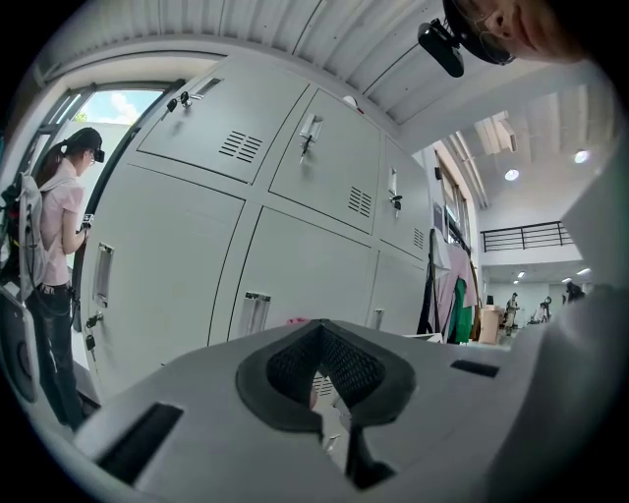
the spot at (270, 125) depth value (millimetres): 258
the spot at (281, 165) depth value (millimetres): 265
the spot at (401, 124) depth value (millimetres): 1122
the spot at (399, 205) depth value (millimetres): 387
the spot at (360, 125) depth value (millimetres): 383
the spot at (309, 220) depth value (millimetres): 283
